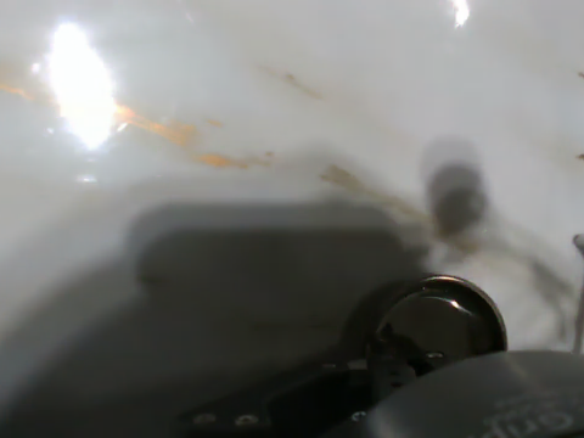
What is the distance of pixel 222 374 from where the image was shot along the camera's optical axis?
0.672 feet

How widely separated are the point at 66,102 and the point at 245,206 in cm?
6.8

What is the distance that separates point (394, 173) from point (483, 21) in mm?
69

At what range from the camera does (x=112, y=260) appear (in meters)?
0.191

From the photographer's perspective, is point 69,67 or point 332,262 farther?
point 332,262

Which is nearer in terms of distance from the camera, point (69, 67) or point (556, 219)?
point (69, 67)

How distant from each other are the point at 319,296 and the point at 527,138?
107 mm

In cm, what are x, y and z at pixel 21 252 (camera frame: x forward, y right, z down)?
(18.4, -9.0, 1.1)

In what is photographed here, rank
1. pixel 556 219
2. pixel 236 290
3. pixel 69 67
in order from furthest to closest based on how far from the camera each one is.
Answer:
pixel 556 219 → pixel 236 290 → pixel 69 67

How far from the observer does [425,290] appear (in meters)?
0.210

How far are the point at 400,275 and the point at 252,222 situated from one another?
64 millimetres

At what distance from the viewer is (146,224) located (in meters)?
0.192

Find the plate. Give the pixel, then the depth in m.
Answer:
(442,327), 0.209 m

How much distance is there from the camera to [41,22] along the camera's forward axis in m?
0.178

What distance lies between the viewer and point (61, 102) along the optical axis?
0.595 ft

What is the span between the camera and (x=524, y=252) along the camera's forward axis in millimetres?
231

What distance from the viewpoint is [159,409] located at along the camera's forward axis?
20.1 cm

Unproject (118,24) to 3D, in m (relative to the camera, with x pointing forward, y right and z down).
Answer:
(0.183, -0.057, -0.064)
